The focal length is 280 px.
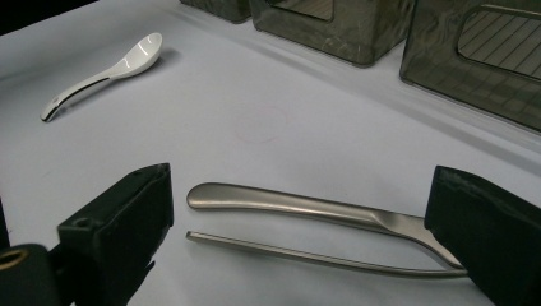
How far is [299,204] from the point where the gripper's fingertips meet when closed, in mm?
47

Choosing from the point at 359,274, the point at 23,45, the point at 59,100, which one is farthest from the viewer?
the point at 23,45

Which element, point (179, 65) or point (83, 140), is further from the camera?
point (179, 65)

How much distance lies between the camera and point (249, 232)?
0.494 feet

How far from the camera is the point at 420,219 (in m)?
0.135

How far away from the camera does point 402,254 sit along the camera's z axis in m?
0.130

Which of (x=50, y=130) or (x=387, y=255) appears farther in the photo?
(x=50, y=130)

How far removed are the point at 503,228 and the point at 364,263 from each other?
7.3 centimetres

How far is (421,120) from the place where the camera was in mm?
181

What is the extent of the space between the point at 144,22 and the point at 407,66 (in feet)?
1.119

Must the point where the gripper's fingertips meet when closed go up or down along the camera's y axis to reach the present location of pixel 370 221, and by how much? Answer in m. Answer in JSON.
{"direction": "down", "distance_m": 0.026}

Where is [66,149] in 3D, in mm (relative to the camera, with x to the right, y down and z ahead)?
(-165, -3, 224)

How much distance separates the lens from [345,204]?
0.148 metres

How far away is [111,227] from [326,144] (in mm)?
144

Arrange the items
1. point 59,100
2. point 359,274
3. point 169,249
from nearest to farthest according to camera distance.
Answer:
1. point 359,274
2. point 169,249
3. point 59,100

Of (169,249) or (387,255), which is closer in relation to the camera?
(387,255)

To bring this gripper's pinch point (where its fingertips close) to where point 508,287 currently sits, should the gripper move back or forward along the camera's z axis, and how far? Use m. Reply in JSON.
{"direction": "back", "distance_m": 0.048}

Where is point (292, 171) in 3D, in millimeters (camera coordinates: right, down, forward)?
(14, 11, 172)

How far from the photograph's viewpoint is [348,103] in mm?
203

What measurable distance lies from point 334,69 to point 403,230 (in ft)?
0.480

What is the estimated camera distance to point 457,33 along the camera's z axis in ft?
0.533

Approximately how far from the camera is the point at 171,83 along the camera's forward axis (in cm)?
26.2

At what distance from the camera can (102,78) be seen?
0.897ft

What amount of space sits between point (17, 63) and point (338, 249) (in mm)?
452

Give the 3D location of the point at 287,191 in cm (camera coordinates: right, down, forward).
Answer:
(1.1, 2.3, 16.3)

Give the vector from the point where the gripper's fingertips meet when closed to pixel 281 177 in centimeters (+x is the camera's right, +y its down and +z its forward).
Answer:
(-0.2, 0.7, 5.8)

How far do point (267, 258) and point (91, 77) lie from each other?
0.927ft
